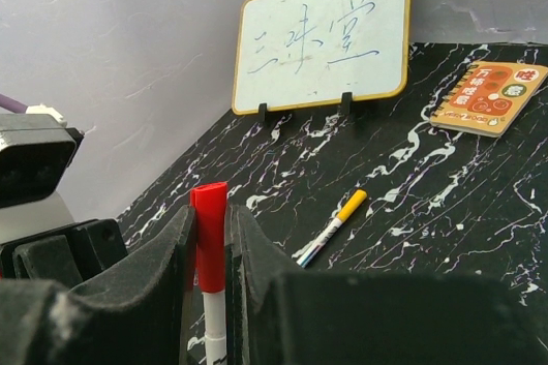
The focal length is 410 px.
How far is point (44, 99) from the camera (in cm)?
65.9
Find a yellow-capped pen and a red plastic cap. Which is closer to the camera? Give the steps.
Yellow-capped pen: at (359, 198), depth ≈ 44.2 cm
Red plastic cap: at (209, 198), depth ≈ 14.4 cm
Comparison: 14.4 < 44.2
Answer: red plastic cap
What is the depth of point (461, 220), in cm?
36.8
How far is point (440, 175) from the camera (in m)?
0.41
